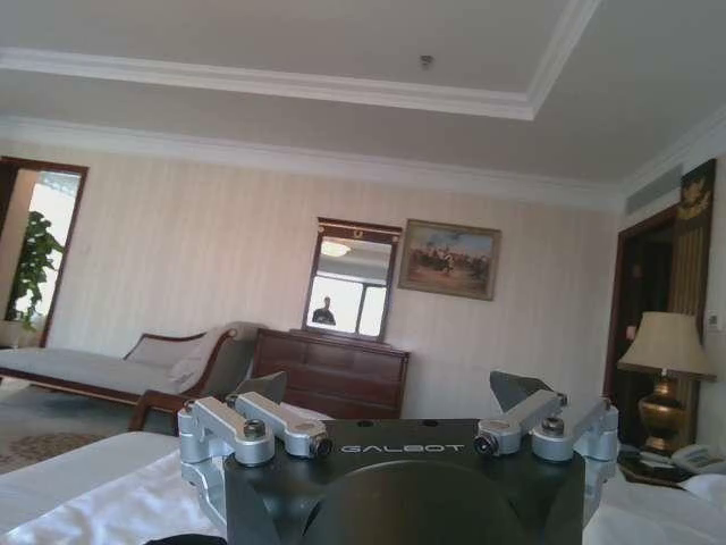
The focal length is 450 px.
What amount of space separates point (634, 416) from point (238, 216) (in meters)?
3.515

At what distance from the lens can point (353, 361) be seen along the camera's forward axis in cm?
324.6

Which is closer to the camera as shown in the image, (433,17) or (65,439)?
(433,17)

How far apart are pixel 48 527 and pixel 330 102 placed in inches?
111.45

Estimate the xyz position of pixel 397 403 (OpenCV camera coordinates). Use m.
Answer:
(0.234, 0.889, 3.185)

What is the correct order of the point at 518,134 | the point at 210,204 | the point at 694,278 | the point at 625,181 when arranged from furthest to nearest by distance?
1. the point at 210,204
2. the point at 625,181
3. the point at 518,134
4. the point at 694,278

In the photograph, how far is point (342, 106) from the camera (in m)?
3.055

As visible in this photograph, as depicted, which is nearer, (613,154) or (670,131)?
(670,131)

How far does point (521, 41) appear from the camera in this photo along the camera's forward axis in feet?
7.704

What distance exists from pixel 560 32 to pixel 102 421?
3.760 meters

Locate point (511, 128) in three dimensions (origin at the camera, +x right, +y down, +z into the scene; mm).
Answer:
(992, -1016, 3023)

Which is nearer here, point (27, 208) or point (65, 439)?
point (65, 439)

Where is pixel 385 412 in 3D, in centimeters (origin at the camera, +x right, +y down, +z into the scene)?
(14.5, 95.1, 317.5)

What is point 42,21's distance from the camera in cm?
275.1

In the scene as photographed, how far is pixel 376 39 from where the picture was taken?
2489 millimetres

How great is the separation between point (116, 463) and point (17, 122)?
14.139ft

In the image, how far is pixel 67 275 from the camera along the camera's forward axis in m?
3.981

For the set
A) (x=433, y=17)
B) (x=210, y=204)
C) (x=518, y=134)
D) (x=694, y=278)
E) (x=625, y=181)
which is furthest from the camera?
(x=210, y=204)

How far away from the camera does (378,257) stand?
12.321ft

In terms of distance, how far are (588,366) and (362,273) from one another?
194.6 centimetres

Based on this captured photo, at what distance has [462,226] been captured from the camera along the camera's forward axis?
3755 mm

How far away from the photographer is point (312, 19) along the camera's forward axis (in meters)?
2.403

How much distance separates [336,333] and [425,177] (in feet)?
5.008
